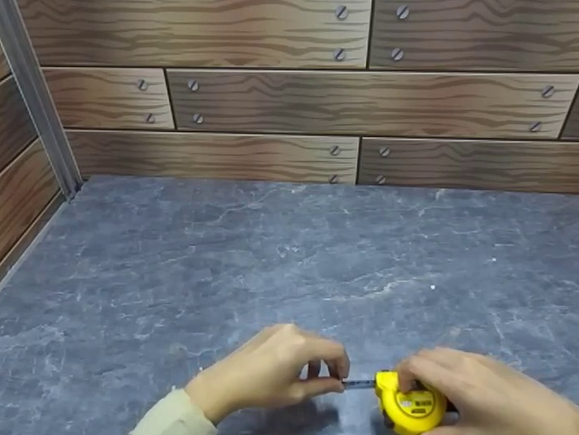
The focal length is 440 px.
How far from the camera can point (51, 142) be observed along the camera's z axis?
0.85m

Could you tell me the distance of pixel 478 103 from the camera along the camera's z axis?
764 mm

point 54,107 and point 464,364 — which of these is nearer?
point 464,364

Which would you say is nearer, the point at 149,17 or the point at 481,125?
the point at 149,17

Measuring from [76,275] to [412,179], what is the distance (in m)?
0.63

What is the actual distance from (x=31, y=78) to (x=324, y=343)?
69.7 cm

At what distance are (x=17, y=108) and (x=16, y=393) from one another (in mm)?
496

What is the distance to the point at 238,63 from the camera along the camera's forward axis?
0.75 metres

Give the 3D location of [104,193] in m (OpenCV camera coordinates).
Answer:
(-0.369, -0.049, 0.879)

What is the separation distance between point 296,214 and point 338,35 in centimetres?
31.6

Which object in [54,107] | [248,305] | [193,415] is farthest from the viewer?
[54,107]

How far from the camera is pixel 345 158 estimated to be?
855 mm

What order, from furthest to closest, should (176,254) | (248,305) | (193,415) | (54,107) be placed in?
(54,107), (176,254), (248,305), (193,415)

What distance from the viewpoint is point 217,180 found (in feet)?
2.96

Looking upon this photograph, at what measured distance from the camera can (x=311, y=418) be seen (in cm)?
53.3

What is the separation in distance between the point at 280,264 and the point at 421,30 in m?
0.43

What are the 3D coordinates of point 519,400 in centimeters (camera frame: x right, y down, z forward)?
(20.5, 16.3, 40.0)

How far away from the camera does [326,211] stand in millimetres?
819

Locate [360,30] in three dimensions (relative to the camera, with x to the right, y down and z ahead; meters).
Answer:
(0.114, -0.300, 0.700)

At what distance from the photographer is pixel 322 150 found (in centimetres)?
84.7

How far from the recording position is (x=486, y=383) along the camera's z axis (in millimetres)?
412

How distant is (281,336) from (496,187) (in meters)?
0.61
